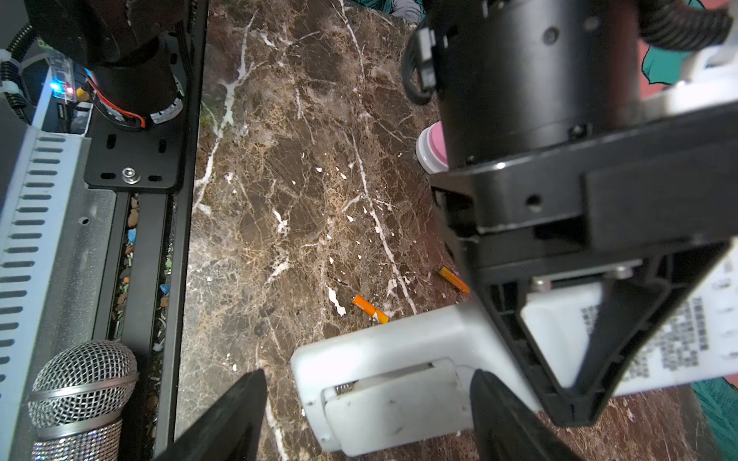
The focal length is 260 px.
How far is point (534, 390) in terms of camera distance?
0.327 feet

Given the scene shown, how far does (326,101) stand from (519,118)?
13.36 inches

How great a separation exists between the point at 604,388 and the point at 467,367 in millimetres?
47

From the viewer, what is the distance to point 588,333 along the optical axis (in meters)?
0.098

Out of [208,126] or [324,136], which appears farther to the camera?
[324,136]

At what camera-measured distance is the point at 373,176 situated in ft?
1.124

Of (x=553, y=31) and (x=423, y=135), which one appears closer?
(x=553, y=31)

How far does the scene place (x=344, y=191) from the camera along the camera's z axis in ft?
1.055

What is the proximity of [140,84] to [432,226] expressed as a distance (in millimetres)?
332

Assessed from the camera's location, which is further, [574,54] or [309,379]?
[309,379]

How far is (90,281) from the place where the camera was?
0.214 meters

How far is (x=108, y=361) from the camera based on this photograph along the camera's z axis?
0.172 m

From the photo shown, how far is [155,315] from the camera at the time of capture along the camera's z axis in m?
0.225

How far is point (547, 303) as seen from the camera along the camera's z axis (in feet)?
0.326

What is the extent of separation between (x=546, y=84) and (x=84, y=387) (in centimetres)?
26.7

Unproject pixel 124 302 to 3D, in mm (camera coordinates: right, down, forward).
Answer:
(-207, 51, 222)

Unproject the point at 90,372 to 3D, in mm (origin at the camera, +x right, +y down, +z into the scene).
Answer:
(-175, 79, 164)

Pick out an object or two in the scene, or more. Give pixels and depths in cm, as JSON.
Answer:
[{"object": "remote control", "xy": [399, 350], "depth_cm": 11.1}]
